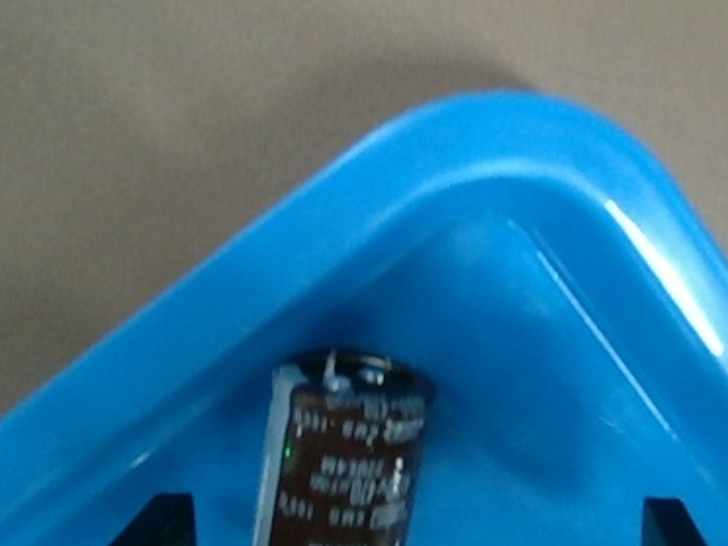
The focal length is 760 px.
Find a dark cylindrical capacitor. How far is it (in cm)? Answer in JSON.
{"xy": [349, 411], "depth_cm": 12.7}
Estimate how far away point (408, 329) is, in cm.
15.3
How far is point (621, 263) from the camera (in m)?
0.132
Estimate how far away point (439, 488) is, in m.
0.160
